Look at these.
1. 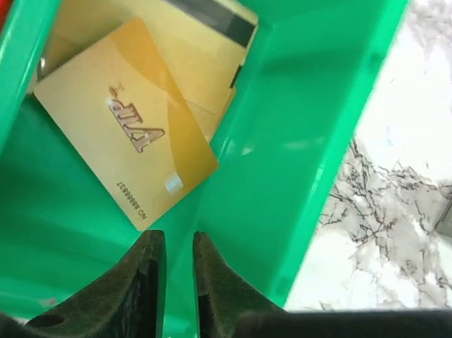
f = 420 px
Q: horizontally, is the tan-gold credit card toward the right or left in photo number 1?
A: left
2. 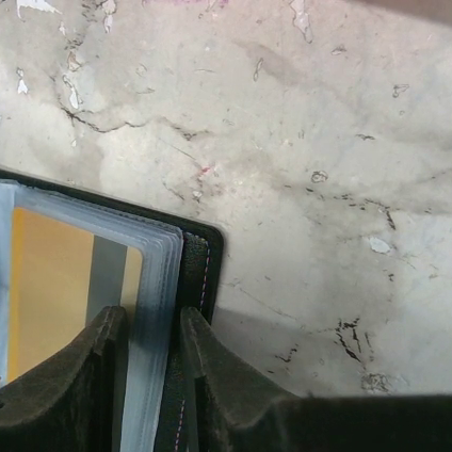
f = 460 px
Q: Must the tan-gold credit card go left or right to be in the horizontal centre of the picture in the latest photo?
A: right
